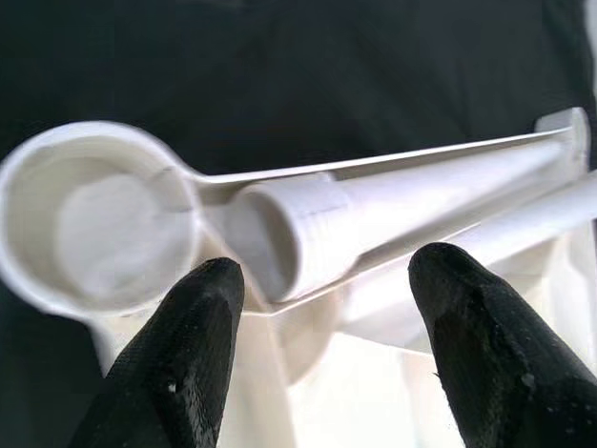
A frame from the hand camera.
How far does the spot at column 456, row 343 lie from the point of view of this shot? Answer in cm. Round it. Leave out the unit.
8
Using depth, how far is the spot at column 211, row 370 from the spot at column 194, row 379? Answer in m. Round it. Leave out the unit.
0.01
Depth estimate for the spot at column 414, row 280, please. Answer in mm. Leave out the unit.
102
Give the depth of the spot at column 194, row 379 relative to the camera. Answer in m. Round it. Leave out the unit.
0.06
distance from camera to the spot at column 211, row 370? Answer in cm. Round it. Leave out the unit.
7
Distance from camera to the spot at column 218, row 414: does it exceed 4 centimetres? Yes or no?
yes
